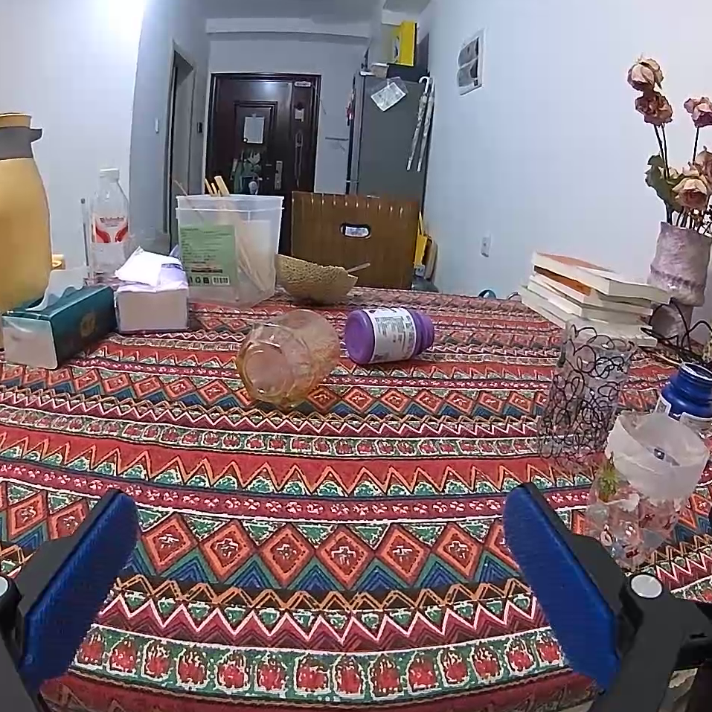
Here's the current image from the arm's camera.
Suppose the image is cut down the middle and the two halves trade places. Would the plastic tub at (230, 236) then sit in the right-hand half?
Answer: yes
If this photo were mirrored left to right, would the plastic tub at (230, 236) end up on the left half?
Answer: no
